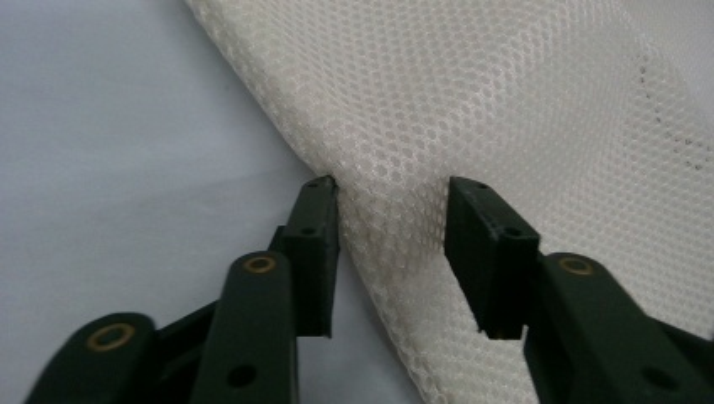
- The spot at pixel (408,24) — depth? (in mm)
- I'd say 145 mm.
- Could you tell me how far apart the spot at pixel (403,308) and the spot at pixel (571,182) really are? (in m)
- Somewhere around 0.109 m.
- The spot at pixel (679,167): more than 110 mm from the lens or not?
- Yes.
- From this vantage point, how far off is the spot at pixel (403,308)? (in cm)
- It's about 10.5 cm away.
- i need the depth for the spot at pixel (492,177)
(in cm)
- Looks like 13.5 cm.
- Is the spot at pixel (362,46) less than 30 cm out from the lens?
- Yes.
